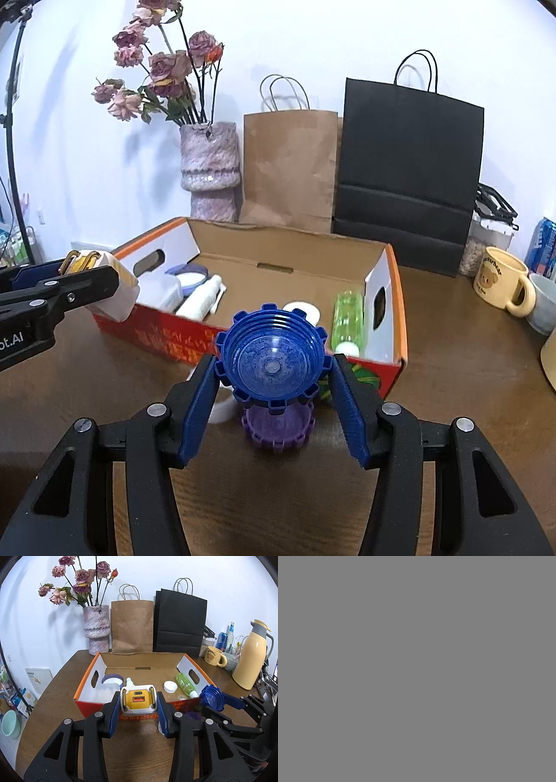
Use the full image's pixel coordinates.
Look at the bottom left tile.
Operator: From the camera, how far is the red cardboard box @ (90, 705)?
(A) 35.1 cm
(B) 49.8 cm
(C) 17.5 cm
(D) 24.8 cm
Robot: (C) 17.5 cm
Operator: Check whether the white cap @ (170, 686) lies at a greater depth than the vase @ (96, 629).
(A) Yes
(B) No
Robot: (B) No
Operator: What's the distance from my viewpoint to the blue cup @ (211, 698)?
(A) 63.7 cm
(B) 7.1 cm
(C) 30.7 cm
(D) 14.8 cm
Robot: (D) 14.8 cm
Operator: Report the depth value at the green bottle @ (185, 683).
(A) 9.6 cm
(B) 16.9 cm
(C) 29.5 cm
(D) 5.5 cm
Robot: (C) 29.5 cm
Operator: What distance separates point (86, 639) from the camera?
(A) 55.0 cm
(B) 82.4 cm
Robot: (A) 55.0 cm
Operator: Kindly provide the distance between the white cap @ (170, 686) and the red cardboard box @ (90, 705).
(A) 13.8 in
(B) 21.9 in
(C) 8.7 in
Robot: (C) 8.7 in
